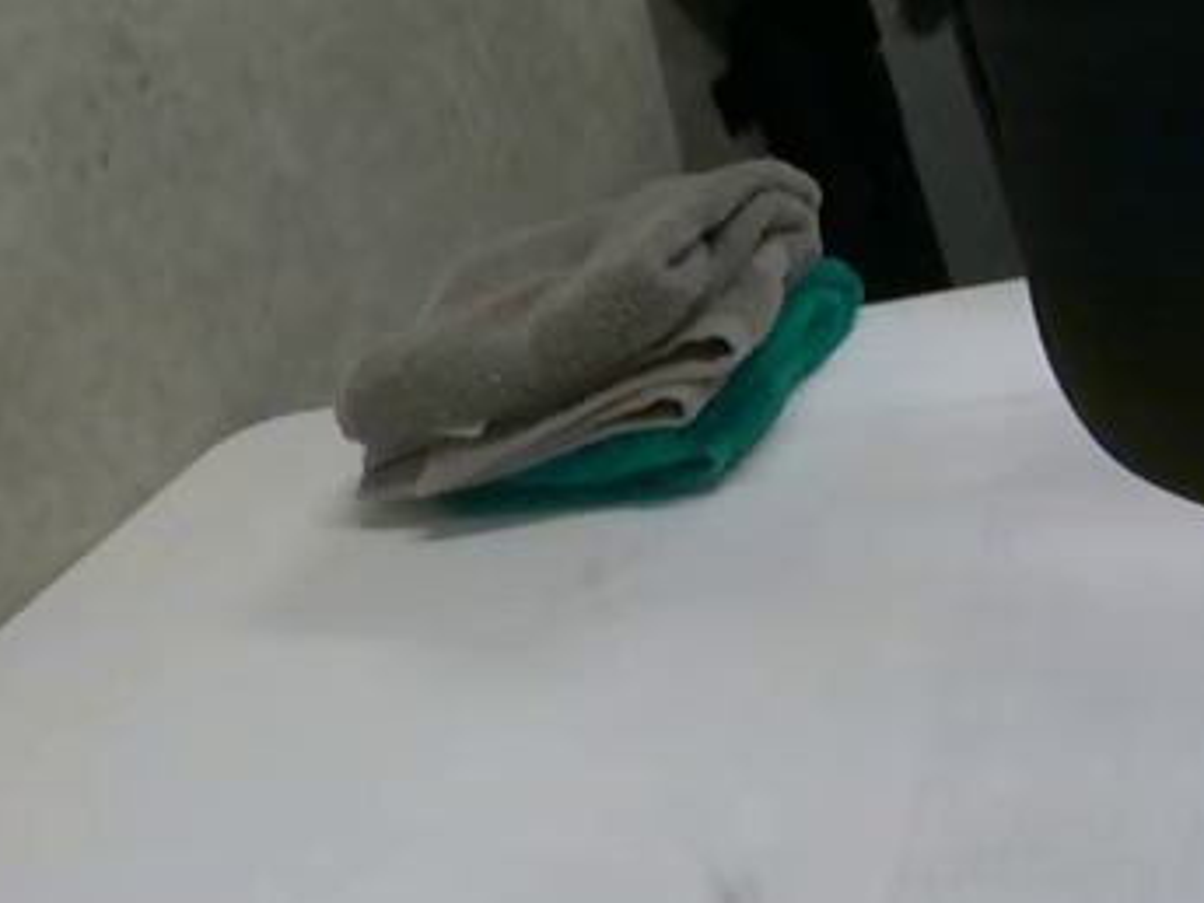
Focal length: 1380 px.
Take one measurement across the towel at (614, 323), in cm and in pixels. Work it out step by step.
Actual size ≈ 23.8 cm
Edge pixels: (340, 424), (817, 249)
Size in the image = sqrt((817 - 340)^2 + (424 - 249)^2) = 508 px
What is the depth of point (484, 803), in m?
0.45
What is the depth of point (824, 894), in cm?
35.9
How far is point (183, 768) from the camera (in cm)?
54.7
